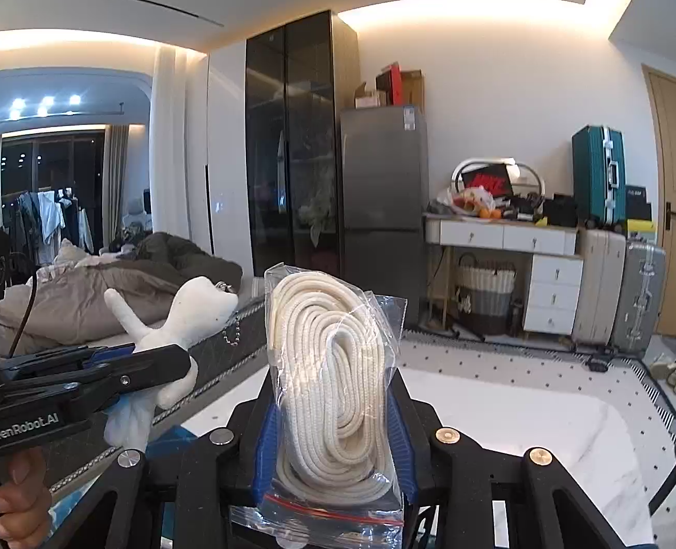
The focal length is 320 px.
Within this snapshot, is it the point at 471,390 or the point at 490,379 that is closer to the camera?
the point at 471,390

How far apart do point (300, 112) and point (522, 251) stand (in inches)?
66.52

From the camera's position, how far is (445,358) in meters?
1.574

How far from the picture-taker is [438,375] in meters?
0.445

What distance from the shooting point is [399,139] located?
1690mm

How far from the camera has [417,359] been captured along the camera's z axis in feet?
5.192

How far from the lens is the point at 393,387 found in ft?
0.333

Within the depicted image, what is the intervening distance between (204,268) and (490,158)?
72.85 inches

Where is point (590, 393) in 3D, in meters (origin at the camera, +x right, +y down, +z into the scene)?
(1.201, 0.529, 1.058)

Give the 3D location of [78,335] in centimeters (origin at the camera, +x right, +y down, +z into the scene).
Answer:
(-79.7, 17.0, 71.4)

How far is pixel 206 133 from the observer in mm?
2262

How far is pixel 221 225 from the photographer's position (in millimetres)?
2402

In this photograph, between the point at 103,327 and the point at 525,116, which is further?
the point at 525,116

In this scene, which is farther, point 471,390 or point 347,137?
point 347,137

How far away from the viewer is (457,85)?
1.876m

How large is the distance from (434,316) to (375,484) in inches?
82.01

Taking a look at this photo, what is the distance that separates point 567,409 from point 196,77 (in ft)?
10.152

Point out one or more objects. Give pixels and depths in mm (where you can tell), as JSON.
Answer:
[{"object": "bagged rope", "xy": [334, 380]}, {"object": "fridge", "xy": [383, 173], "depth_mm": 1772}]
